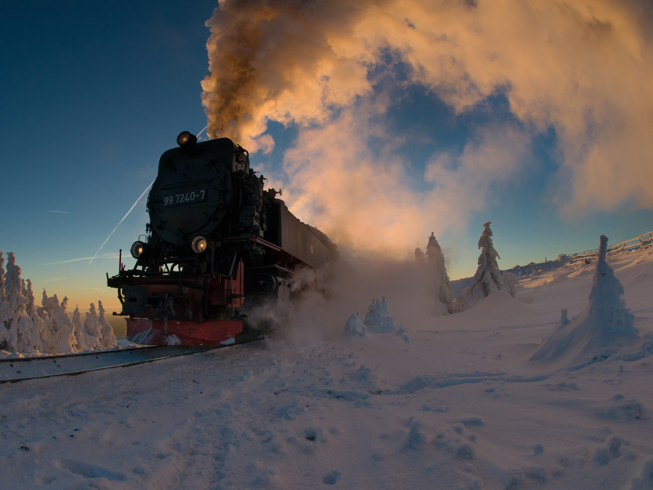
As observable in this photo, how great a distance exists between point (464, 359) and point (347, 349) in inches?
79.8

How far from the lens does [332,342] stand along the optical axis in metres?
7.04

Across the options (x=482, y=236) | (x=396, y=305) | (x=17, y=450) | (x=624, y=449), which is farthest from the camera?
(x=482, y=236)

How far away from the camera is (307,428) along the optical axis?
2740mm

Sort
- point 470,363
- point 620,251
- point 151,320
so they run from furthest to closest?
point 620,251 > point 151,320 > point 470,363

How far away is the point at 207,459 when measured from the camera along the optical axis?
2.31 metres

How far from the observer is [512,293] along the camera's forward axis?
2206 cm

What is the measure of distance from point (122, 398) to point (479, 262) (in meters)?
20.2

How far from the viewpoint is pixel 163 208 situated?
7.75 metres

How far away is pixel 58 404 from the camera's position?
11.8ft

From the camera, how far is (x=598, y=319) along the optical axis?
4.27 m

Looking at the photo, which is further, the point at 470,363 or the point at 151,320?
the point at 151,320

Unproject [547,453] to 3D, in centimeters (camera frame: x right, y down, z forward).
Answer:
(130, 124, 197)

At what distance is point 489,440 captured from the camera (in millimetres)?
2276

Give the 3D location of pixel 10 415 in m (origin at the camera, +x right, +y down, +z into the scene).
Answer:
(-3.37, 1.82, 3.26)

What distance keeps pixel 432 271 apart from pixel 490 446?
17684 millimetres

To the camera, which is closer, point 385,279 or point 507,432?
point 507,432

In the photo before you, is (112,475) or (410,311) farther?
(410,311)

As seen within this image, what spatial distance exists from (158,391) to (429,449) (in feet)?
11.6

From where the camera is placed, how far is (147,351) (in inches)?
298

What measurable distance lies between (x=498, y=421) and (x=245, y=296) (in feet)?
21.2

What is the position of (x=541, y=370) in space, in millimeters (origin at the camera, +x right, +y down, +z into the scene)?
(2611, 1532, 4074)

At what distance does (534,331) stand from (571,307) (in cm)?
789
